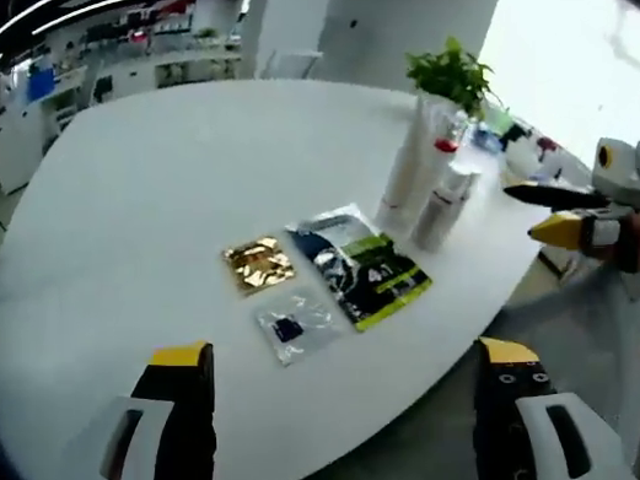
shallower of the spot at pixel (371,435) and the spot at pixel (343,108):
the spot at pixel (371,435)
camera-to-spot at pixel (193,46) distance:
310 centimeters
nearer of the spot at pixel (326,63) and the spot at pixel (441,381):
the spot at pixel (441,381)
